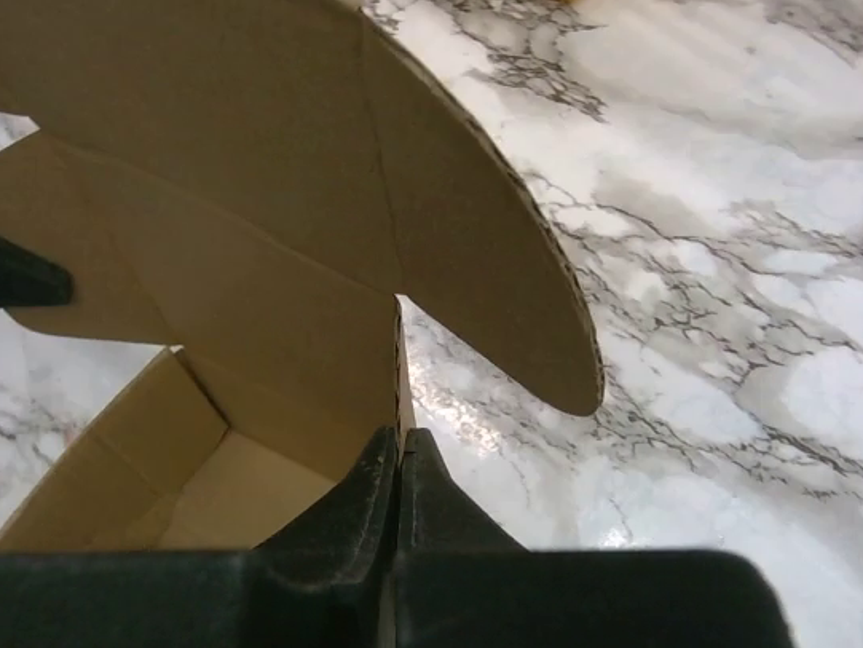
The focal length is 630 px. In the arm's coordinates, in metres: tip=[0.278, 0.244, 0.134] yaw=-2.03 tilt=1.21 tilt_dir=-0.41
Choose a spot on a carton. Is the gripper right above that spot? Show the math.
Carton: pixel (244, 169)
Where the gripper would land: (450, 503)
Error right in the picture ≈ -0.019 m
Error up in the picture ≈ 0.039 m
Picture right, in the arm's axes = (cos(yaw), sin(yaw)) = (cos(-2.03), sin(-2.03)) = (-0.443, -0.896)
Picture up, in the arm's axes = (-sin(yaw), cos(yaw)) = (0.896, -0.443)
Move = error right × picture right + error up × picture up = -0.019 × (-0.443, -0.896) + 0.039 × (0.896, -0.443) = (0.043, 0.000) m
New position = tip + move = (0.278, 0.244) + (0.043, 0.000) = (0.321, 0.244) m
Distance to move = √(0.043² + 0.000²) = 0.043 m
Lined up (within 0.02 m)? 0.043 ≥ 0.02, so no
